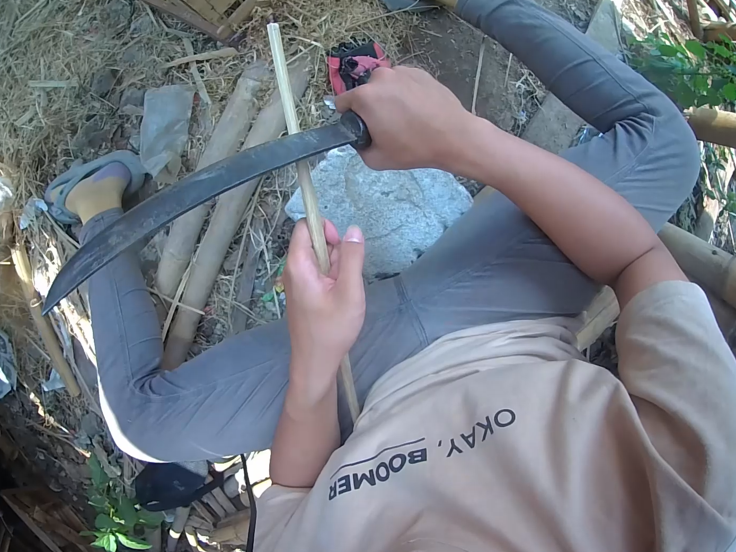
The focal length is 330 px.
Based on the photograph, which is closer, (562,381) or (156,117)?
(562,381)

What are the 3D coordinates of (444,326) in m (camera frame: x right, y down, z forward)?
(0.082, 0.053, 0.338)

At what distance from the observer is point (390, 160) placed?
263 millimetres

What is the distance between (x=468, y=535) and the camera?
0.444ft

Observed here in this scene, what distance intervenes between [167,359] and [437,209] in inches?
21.75

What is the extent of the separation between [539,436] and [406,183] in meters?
0.346

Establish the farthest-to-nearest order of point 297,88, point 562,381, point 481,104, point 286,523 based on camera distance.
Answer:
point 481,104, point 297,88, point 286,523, point 562,381

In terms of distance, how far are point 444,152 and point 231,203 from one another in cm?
34.5

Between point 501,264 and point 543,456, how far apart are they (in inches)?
8.46

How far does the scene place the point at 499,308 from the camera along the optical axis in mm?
330

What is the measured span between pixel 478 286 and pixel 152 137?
0.553 m

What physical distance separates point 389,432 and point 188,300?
428mm

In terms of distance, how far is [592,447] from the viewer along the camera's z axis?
13.8 cm

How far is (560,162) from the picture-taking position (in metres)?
0.229

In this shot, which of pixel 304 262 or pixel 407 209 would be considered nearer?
pixel 304 262

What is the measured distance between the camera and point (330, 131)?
250mm

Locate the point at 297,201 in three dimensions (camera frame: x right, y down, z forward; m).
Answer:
(-0.093, -0.101, 0.424)

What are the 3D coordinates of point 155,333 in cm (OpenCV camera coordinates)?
(-33.8, 8.7, 43.3)

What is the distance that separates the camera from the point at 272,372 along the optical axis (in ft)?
1.151

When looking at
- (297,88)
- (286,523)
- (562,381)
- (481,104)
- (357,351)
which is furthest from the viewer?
(481,104)

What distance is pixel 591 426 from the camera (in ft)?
0.492

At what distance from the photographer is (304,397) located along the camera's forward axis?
0.869ft

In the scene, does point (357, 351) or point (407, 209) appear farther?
point (407, 209)
